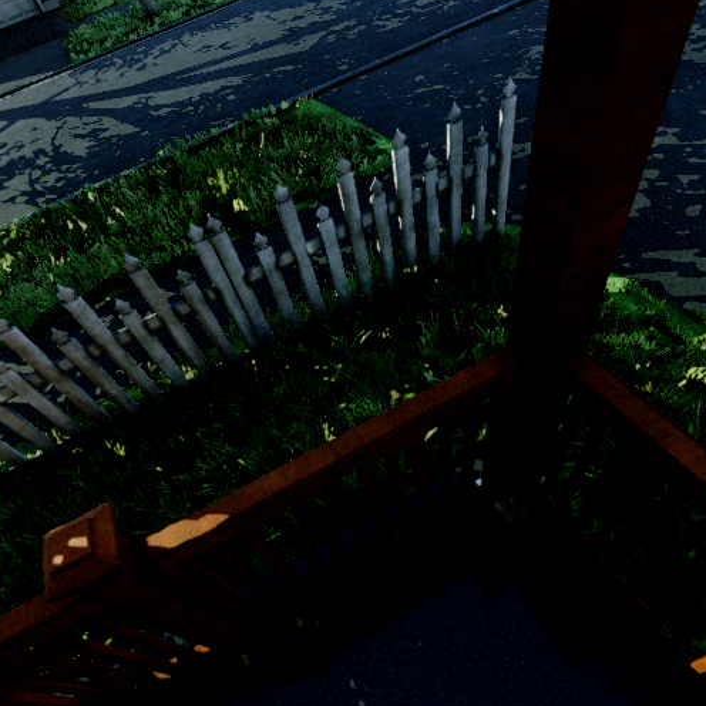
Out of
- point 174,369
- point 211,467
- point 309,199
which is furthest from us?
point 309,199

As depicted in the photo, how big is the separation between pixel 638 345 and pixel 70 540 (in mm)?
2725

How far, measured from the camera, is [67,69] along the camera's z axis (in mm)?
10754

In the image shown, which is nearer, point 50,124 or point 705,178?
point 705,178

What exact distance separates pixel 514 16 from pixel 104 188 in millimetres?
6225

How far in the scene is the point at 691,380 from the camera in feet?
8.15

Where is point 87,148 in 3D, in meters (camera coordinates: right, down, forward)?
(-4.15, -3.14, 7.18)

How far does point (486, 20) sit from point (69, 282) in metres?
6.93

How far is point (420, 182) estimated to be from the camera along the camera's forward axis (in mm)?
4450

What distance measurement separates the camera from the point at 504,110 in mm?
2919

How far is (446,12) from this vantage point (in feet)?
25.8

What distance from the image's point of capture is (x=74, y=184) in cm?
642

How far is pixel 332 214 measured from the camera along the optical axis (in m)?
4.39

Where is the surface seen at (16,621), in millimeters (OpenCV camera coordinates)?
(-729, 580, 899)

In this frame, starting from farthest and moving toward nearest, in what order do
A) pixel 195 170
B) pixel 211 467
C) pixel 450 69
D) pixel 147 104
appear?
1. pixel 147 104
2. pixel 450 69
3. pixel 195 170
4. pixel 211 467

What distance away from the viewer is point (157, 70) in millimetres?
9131

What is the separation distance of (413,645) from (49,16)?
17.8 metres

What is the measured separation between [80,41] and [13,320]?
36.9 ft

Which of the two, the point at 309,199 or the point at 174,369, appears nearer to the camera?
the point at 174,369

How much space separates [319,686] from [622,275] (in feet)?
9.81

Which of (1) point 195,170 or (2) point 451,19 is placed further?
(2) point 451,19

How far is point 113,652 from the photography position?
116cm

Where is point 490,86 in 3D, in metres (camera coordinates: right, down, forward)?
(1.53, -2.99, 5.55)
